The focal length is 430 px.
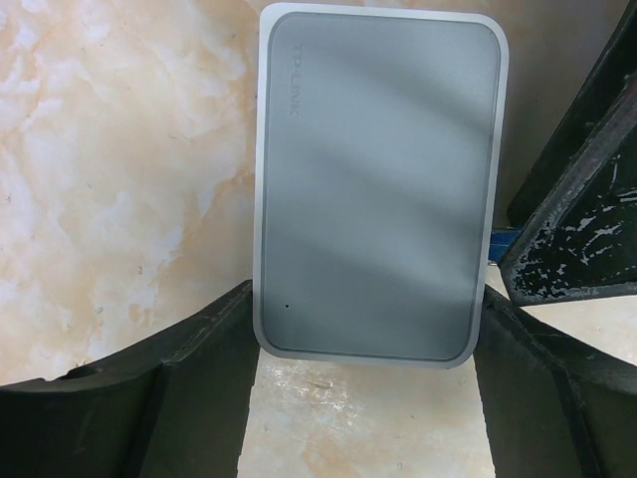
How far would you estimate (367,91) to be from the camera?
11.9 centimetres

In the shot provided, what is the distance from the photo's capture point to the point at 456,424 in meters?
0.156

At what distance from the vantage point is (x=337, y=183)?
124 millimetres

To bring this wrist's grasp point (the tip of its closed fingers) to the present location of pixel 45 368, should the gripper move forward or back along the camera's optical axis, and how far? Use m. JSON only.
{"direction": "forward", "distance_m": 0.022}

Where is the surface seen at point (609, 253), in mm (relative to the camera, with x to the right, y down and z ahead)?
(67, 3, 92)

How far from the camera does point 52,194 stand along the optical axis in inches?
6.26

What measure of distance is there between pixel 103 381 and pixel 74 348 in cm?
11.4

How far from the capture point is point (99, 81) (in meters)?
0.150

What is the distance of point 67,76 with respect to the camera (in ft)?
0.497

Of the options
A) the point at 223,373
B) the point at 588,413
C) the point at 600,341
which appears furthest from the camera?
the point at 600,341

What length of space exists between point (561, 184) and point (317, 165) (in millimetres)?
65

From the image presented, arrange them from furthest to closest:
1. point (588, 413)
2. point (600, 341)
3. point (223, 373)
1. point (600, 341)
2. point (223, 373)
3. point (588, 413)

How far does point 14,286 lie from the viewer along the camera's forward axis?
16.6cm

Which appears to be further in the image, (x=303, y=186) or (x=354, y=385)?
(x=354, y=385)

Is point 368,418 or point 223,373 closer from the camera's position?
point 223,373

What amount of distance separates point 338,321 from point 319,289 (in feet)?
0.038

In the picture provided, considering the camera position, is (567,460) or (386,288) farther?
(386,288)

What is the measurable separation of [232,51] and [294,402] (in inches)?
4.93

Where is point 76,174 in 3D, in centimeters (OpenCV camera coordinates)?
(-8.3, -2.2, 15.7)

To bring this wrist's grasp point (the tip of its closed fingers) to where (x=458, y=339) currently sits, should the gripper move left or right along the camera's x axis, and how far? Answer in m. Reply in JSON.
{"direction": "right", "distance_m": 0.027}

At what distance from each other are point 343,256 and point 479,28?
7.3cm

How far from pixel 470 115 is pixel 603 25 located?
0.201ft

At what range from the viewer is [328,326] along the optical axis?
132mm

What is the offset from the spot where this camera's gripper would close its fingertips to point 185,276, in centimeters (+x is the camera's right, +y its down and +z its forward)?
(-6.3, -0.6, 1.0)

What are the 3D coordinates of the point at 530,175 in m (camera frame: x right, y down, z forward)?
(0.066, -0.020, 0.128)

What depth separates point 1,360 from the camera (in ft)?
0.564

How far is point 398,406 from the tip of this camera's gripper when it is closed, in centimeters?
4.6
